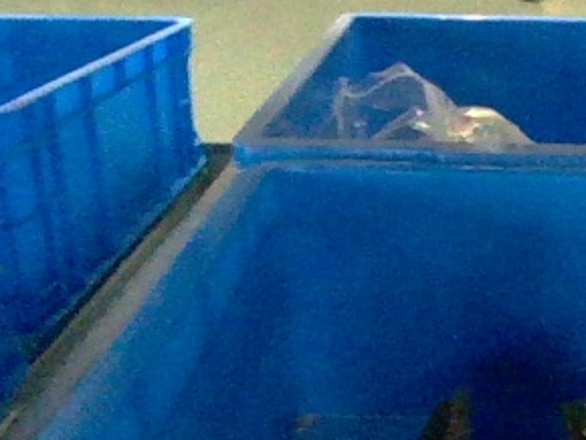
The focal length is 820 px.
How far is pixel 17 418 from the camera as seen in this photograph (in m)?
0.523

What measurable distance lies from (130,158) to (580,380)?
46.8 cm

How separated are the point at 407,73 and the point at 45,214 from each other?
30.3cm

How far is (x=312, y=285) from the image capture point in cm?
45.6

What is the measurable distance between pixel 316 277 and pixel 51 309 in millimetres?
252

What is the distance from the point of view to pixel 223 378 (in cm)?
35.0

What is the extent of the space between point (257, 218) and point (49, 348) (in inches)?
10.24

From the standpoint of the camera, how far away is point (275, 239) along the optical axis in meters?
0.435

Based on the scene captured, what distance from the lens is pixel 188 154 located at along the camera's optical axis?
911mm

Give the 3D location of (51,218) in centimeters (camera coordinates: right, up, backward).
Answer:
(-17.0, 0.0, -62.5)

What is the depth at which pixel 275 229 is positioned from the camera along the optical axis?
1.429 ft

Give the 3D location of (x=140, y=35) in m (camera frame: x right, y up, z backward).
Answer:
(-0.159, 0.198, -0.923)

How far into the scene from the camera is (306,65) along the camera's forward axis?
2.160 ft

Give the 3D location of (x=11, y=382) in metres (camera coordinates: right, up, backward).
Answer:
(-0.174, -0.103, -0.547)

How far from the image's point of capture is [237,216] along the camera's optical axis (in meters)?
0.376

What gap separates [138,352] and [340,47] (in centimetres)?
53.2

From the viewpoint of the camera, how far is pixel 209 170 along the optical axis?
0.919 metres

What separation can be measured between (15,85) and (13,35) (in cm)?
5.4
